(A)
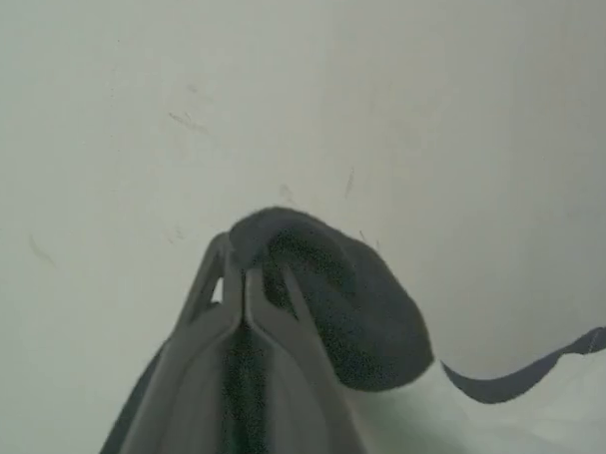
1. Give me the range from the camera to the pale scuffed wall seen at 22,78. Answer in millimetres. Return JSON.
{"value_mm": 322}
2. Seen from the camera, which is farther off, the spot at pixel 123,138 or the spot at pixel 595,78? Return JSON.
{"value": "spot at pixel 595,78"}
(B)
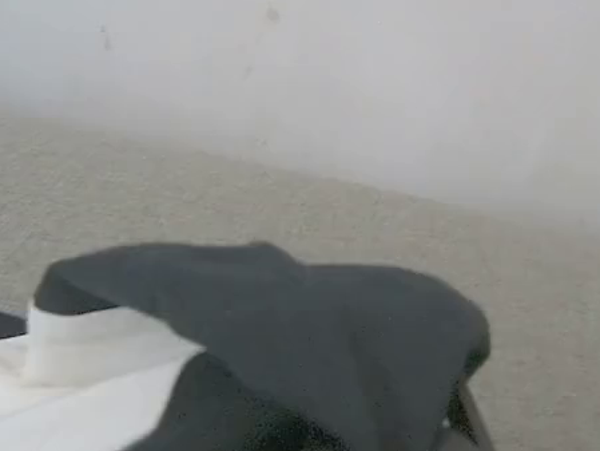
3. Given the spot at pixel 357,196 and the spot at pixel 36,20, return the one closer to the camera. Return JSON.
{"value": "spot at pixel 357,196"}
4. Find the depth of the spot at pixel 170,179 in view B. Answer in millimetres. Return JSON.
{"value_mm": 401}
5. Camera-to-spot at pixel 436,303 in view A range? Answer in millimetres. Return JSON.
{"value_mm": 542}
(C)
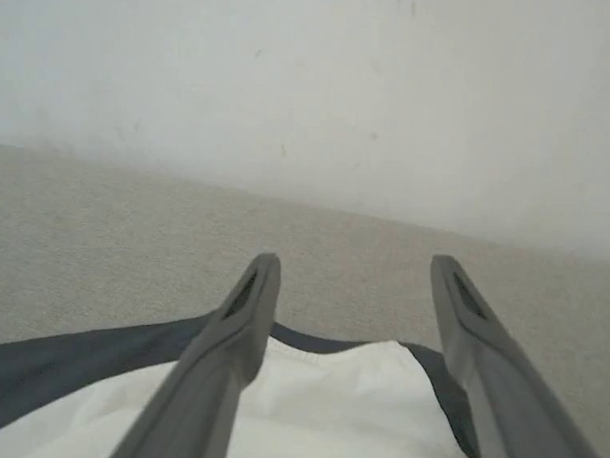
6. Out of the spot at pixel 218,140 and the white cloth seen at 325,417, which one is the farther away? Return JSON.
{"value": "spot at pixel 218,140"}
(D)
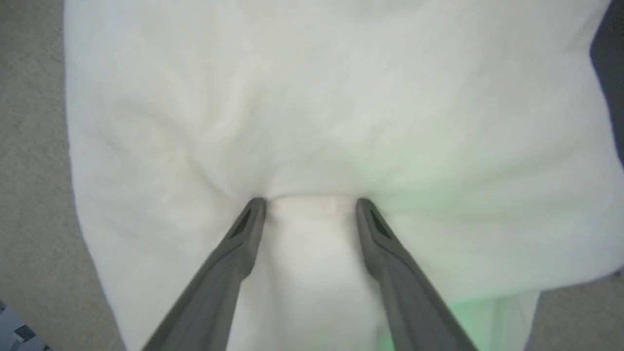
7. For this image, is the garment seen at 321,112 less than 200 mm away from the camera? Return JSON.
{"value": true}
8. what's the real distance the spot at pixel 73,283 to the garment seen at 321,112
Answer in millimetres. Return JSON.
{"value_mm": 144}
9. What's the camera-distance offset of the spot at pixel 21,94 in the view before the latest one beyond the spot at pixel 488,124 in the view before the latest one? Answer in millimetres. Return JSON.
{"value_mm": 222}
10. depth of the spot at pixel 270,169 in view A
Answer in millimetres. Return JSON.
{"value_mm": 419}
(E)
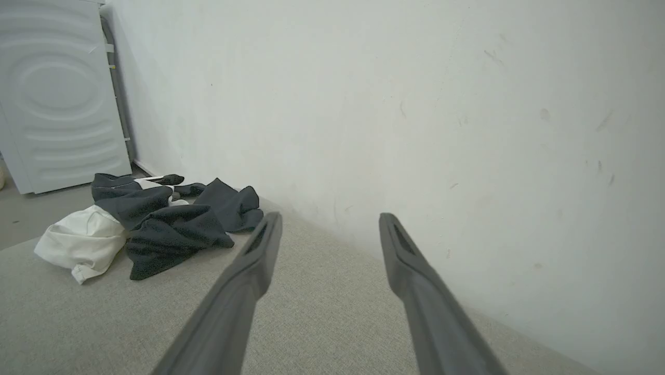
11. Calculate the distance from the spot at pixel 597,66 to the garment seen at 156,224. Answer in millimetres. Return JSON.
{"value_mm": 563}
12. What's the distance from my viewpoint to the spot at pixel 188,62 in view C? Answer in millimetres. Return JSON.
{"value_mm": 519}
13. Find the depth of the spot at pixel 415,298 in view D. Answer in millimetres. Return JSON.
{"value_mm": 64}
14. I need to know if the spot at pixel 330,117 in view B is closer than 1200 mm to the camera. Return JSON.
{"value": true}
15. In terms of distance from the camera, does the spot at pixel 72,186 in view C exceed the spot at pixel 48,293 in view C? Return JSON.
{"value": true}
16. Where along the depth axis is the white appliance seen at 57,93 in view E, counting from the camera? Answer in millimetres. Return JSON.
{"value_mm": 1093}
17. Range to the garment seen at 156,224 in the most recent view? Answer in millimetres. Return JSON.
{"value_mm": 320}
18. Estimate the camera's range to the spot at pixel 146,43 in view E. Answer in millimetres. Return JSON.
{"value_mm": 1032}
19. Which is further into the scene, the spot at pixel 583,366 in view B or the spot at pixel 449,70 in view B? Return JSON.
{"value": "spot at pixel 449,70 in view B"}
